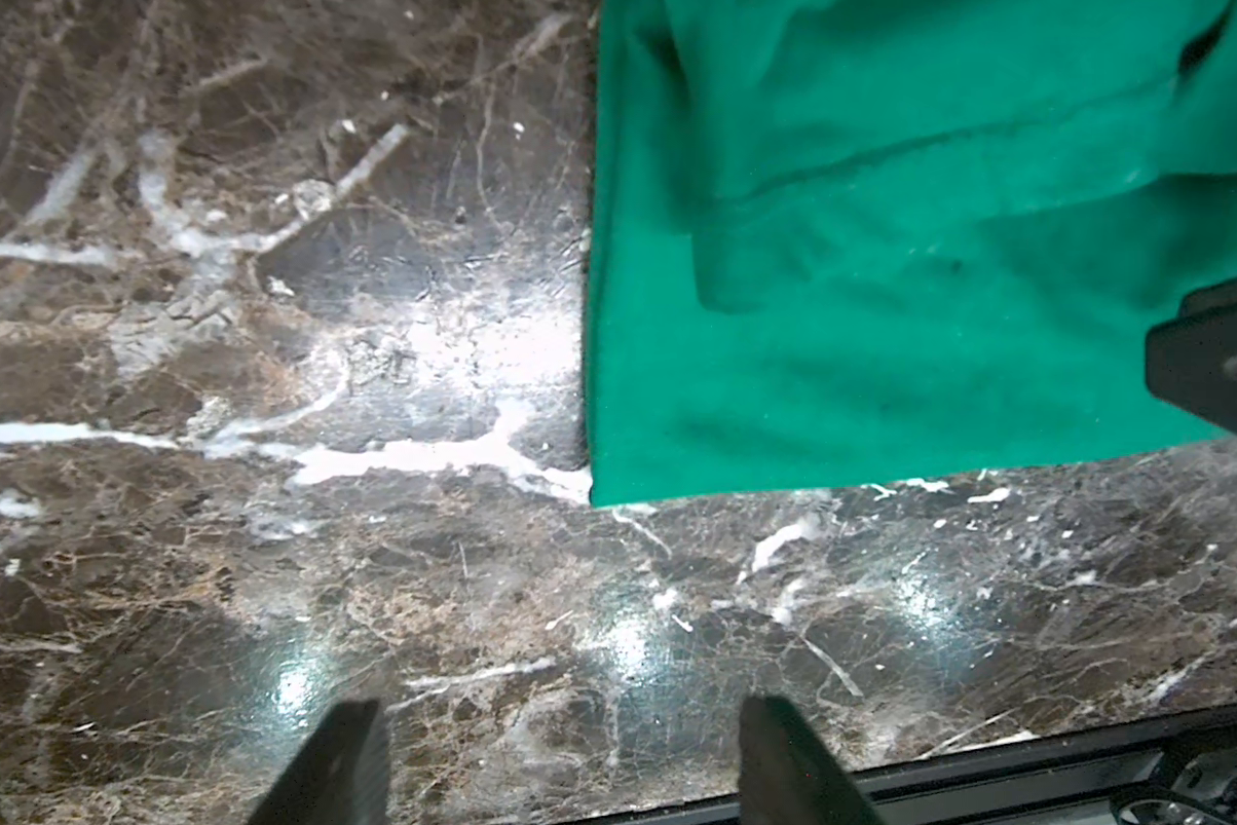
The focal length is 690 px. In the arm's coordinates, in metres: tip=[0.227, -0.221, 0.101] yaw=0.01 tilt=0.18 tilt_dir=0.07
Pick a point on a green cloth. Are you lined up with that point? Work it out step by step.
Green cloth: at (1070, 17)
Spot straight below the gripper: (494, 386)
Gap right in the image ≈ 0.105 m
Gap up in the image ≈ 0.081 m
Image right, in the arm's axes = (cos(yaw), sin(yaw)) = (cos(0.01), sin(0.01)) = (1.000, 0.010)
Image up, in the arm's axes = (-sin(yaw), cos(yaw)) = (-0.010, 1.000)
Move = gap right × image right + gap up × image up = 0.105 × (1.000, 0.010) + 0.081 × (-0.010, 1.000) = (0.104, 0.082) m
Goal = tip + move = (0.227, -0.221) + (0.104, 0.082) = (0.331, -0.139) m
Length of the move = √(0.104² + 0.082²) = 0.132 m
Lined up (within 0.02 m)? 0.132 ≥ 0.02, so no
